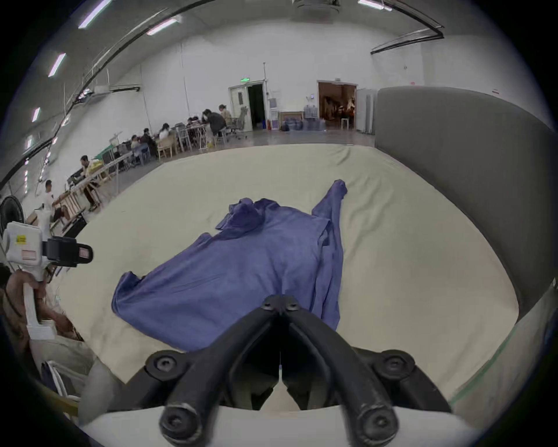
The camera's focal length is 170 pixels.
Find the distance between the spot at column 357, row 247 and the spot at column 311, row 241. Measure in centimetres. -> Close to 10.5 cm.
Which one is closer up, the spot at column 308, row 129 or the spot at column 224, row 155? -> The spot at column 224, row 155 is in front.
Estimate the distance between the camera and the spot at column 311, row 241. Measure in centimetres. -> That's 34.0 cm.
Depth reading at the spot at column 390, row 104? Measure in centimetres. -> The spot at column 390, row 104 sits about 74.0 cm away.
Measure how far the spot at column 224, row 155 and the spot at column 327, row 188 are from each other. Measure in centimetres. -> ~86.4 cm
Determine whether the spot at column 223, row 237 or the spot at column 357, row 247 is closer to the camera. -> The nearer one is the spot at column 357, row 247.
please estimate depth for the spot at column 327, row 188
Measure in centimetres. -> 56.1 cm.
What is the direct line distance between the spot at column 390, row 104 and the spot at column 223, row 237? Measure in centimetres. -> 125.5 cm
